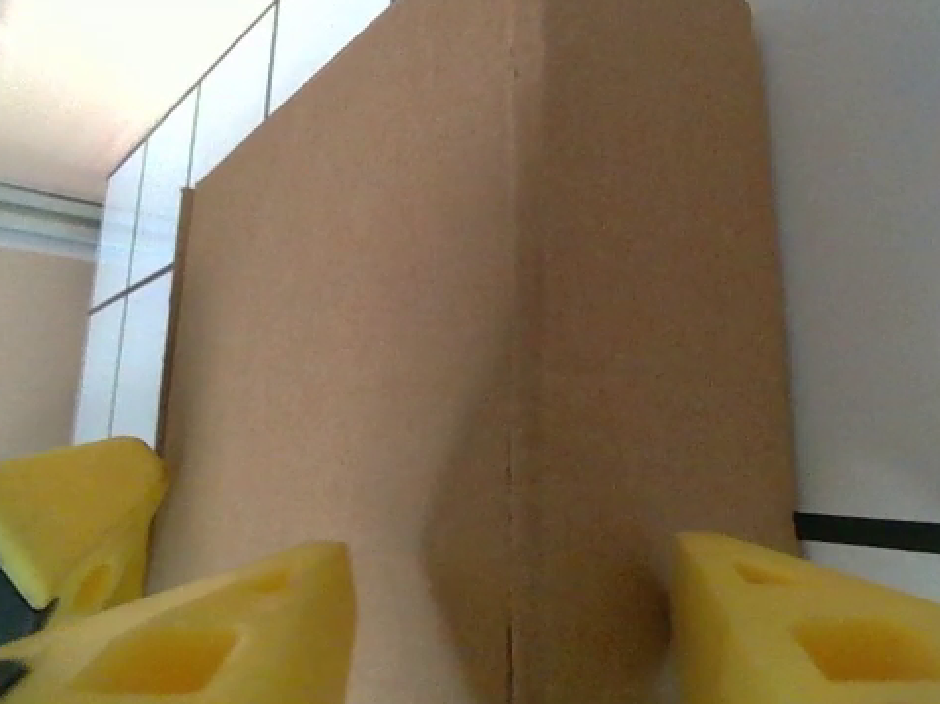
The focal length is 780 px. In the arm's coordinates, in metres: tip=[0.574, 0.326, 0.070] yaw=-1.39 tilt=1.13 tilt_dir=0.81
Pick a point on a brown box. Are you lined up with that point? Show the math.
Brown box: pixel (479, 338)
Going straight down, the gripper lands at: (507, 579)
Offset right in the picture ~ 0.003 m
Offset up in the picture ~ 0.029 m
Picture right, in the arm's axes = (cos(yaw), sin(yaw)) = (cos(-1.39), sin(-1.39)) = (0.180, -0.984)
Picture up, in the arm's axes = (-sin(yaw), cos(yaw)) = (0.984, 0.180)
Move = offset right * picture right + offset up * picture up = 0.003 * (0.180, -0.984) + 0.029 * (0.984, 0.180) = (0.029, 0.002) m
Target = tip + move = (0.574, 0.326) + (0.029, 0.002) = (0.603, 0.328) m
Distance to move = sqrt(0.029**2 + 0.002**2) = 0.029 m
Lined up (within 0.02 m)? 0.029 >= 0.02, so no
